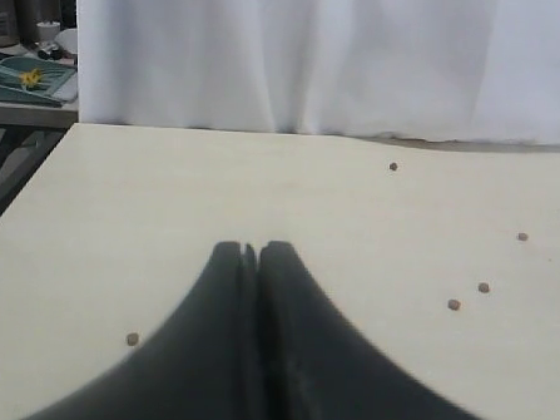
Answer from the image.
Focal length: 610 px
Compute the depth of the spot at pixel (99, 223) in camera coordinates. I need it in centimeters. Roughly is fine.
About 52 centimeters.
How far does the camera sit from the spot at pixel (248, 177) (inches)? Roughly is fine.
Depth: 24 inches.
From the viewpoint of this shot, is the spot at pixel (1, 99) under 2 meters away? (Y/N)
Y.
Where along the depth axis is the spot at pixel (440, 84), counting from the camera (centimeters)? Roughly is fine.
Roughly 65 centimeters.
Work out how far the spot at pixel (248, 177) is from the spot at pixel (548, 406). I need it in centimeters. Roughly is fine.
Just about 33 centimeters.
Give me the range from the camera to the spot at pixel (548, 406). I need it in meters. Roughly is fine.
0.38 meters from the camera.
